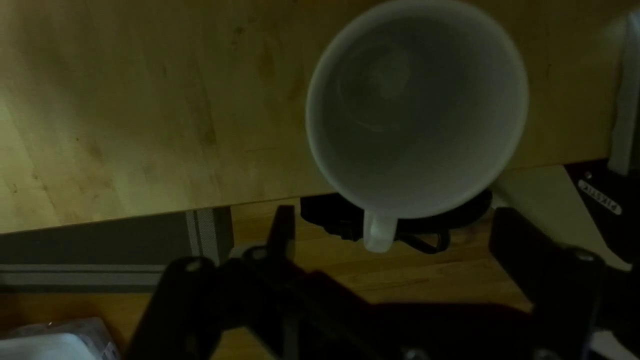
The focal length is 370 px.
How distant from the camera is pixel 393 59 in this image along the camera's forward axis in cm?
21.5

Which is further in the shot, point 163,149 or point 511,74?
point 163,149

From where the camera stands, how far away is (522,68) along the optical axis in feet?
0.419

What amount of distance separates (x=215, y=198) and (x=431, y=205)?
0.159 m

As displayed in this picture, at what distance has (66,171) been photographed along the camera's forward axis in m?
0.246

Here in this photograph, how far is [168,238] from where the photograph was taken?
1.234 metres

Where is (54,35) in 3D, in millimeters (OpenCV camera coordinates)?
(-156, -85, 214)

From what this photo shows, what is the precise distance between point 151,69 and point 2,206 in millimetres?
149

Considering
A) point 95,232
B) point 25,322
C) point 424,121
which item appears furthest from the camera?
point 25,322

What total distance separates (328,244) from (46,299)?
1029 mm

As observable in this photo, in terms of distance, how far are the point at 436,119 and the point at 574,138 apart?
107 mm

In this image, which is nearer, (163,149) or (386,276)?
(163,149)

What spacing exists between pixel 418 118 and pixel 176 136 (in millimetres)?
153

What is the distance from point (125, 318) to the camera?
4.487ft

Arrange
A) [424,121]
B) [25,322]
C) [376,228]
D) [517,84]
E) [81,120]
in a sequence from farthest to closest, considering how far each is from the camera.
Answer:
[25,322]
[81,120]
[424,121]
[376,228]
[517,84]

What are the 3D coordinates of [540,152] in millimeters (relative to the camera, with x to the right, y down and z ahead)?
(141, -19, 238)

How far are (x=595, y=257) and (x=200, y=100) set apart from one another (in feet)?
0.695

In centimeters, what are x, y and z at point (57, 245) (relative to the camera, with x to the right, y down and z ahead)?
(-88.5, 21.3, 122.3)

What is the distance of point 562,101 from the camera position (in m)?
0.228

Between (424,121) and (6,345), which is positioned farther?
(6,345)

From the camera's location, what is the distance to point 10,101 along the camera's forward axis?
228 millimetres

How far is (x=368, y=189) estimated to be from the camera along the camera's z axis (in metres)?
0.150

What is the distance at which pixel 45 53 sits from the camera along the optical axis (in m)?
0.217
